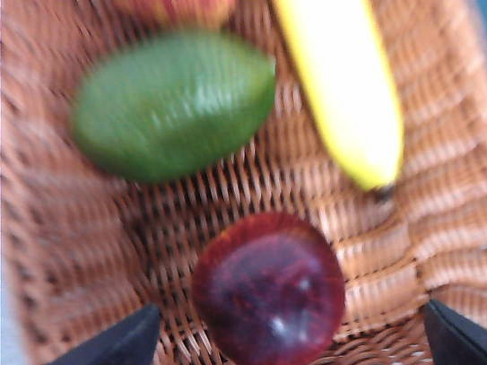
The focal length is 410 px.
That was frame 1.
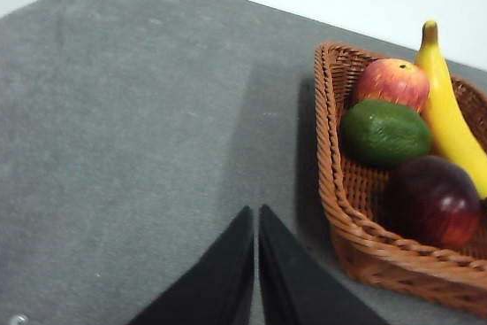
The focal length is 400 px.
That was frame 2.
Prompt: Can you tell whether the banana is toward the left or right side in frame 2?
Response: right

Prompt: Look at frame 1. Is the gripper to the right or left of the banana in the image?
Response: left

